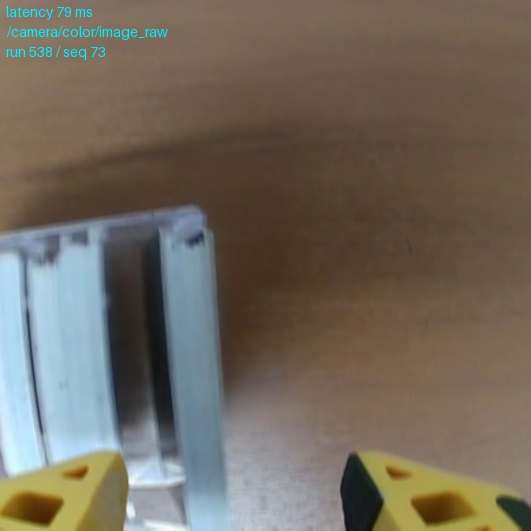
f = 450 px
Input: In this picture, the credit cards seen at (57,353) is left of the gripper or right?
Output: For the credit cards seen at (57,353), it's left.
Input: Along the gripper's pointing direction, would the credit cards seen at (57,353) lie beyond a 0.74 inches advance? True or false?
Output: true
